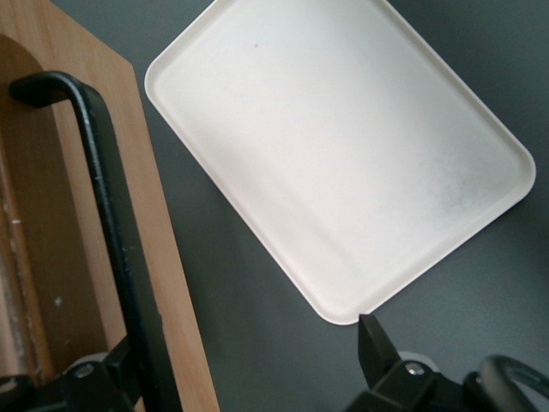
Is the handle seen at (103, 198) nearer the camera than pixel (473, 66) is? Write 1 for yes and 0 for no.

1

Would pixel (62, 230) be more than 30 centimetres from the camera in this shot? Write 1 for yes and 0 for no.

0

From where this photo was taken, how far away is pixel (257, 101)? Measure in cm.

38.5 centimetres

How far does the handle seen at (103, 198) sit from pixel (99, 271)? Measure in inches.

2.1 inches

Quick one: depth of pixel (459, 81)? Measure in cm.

34.1 centimetres

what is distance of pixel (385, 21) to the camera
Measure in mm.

360 millimetres

